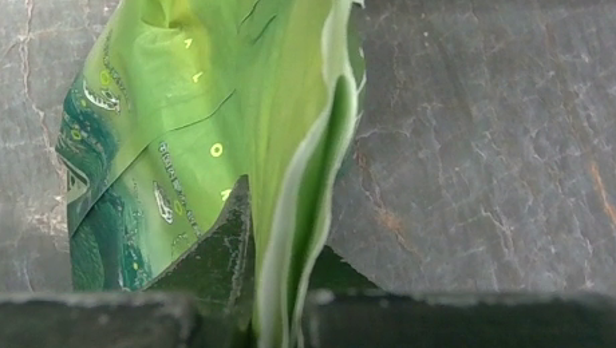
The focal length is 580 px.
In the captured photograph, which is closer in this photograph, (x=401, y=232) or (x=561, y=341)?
(x=561, y=341)

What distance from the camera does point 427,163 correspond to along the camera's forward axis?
417 mm

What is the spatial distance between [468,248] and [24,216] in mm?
300

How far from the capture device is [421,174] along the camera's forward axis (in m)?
0.42

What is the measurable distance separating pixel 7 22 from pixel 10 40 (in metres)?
0.01

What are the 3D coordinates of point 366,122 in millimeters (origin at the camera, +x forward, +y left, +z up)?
(405, -40, 37)

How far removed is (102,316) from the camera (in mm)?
33

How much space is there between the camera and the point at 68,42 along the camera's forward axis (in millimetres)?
354

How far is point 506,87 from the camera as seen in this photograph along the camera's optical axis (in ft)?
1.42

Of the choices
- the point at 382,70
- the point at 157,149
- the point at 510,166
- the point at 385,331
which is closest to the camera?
the point at 385,331

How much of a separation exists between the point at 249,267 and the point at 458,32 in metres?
0.37

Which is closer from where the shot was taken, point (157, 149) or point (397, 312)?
point (397, 312)

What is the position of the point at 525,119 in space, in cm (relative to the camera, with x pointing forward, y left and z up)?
(43.6, -16.1, 4.1)

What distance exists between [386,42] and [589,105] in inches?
6.68

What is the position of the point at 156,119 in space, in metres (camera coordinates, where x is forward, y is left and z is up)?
(0.200, 0.054, 0.019)

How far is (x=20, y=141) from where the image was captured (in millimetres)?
348

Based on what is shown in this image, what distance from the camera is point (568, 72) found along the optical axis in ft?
1.46

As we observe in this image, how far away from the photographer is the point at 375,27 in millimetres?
405

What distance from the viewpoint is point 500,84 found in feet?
1.41

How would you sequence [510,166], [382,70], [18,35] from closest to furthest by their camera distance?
[18,35]
[382,70]
[510,166]

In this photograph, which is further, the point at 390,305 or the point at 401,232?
the point at 401,232

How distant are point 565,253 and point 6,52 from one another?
1.362 feet

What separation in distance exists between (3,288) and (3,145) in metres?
0.09
